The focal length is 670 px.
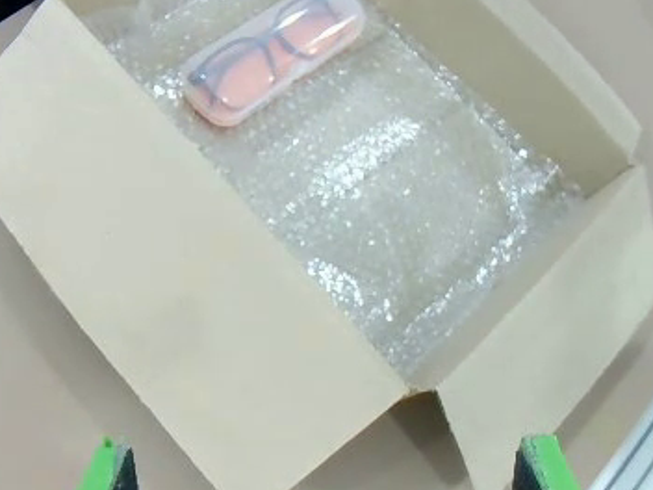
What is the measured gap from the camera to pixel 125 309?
39.0cm

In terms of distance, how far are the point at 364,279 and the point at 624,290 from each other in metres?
0.196

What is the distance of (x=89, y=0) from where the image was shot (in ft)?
1.470

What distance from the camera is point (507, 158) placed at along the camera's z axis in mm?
540

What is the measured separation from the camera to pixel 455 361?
38.2cm

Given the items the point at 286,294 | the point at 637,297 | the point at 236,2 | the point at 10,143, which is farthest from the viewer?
the point at 236,2

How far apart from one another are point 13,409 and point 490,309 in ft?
1.055

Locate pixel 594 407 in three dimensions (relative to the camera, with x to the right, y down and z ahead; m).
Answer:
(0.216, 0.128, 0.501)

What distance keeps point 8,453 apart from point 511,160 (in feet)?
1.444

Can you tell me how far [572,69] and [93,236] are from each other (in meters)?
0.376

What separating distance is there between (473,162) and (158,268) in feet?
0.905

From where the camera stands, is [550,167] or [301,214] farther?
[550,167]

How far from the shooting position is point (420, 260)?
495 millimetres

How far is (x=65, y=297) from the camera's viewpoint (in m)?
0.398

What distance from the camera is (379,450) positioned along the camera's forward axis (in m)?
0.451

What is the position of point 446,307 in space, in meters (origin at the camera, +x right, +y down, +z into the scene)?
(0.087, 0.044, 0.480)

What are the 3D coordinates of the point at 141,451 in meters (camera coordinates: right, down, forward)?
(-0.120, 0.135, 0.413)

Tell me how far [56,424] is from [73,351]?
0.050 meters

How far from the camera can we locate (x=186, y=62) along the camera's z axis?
496mm

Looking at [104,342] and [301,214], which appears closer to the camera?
[104,342]

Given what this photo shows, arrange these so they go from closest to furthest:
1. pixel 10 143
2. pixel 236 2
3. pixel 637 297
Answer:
pixel 10 143, pixel 637 297, pixel 236 2

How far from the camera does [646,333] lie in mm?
536

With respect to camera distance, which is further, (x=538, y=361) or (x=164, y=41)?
(x=164, y=41)
